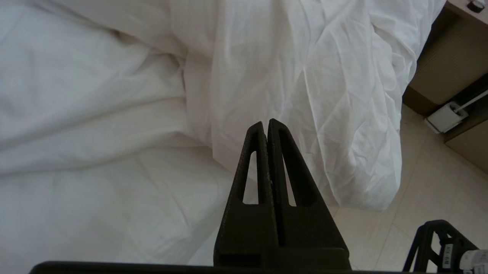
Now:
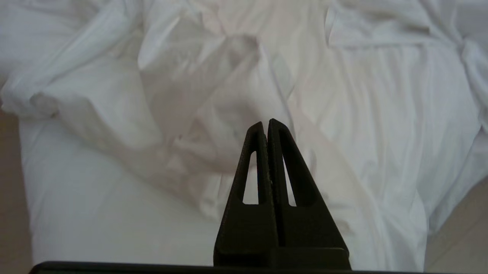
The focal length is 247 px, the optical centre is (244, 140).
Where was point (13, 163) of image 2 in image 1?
out of view
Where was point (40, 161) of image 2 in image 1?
out of view
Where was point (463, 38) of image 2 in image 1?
out of view
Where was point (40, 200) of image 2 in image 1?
out of view
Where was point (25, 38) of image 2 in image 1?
out of view
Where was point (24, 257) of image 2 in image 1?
out of view
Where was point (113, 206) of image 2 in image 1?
out of view
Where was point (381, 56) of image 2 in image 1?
out of view
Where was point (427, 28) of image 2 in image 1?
out of view
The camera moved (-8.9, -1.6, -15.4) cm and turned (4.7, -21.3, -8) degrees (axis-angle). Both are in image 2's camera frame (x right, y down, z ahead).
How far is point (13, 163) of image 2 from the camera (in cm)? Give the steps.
In image 1: out of view, so can't triangulate
Depth by eye: about 104.1 cm
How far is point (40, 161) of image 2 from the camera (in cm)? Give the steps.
In image 1: out of view, so can't triangulate
Depth by eye: about 43.3 cm
